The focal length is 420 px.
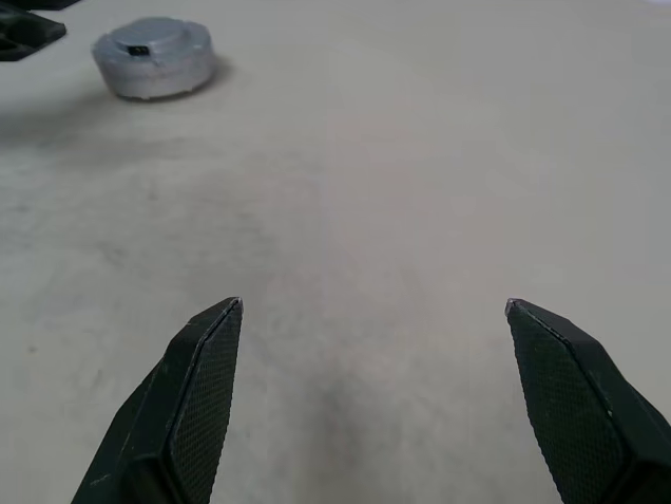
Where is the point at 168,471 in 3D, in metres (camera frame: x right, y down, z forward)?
(-0.025, 0.033, 0.062)

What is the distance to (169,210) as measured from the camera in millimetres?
236

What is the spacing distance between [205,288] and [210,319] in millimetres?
108

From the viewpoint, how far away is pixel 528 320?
94 mm

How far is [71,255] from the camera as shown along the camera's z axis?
0.690 ft

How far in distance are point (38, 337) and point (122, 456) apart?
14.9 cm

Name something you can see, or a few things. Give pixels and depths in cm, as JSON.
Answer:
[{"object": "motor housing", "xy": [156, 56], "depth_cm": 29.8}]

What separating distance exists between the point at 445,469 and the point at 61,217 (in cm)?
23.2

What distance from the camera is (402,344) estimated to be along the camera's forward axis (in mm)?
171

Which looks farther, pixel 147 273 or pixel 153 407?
pixel 147 273

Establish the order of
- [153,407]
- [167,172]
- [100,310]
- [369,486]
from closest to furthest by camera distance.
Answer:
[153,407], [369,486], [100,310], [167,172]

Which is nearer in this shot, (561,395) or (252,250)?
(561,395)

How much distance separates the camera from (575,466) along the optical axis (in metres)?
0.073

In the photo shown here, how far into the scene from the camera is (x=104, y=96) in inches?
13.39

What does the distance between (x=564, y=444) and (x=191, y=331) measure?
0.243ft

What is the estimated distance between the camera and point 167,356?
75 millimetres

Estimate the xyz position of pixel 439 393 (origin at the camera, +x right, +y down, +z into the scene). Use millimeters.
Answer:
(39, 52, 155)

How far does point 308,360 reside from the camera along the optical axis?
166 millimetres
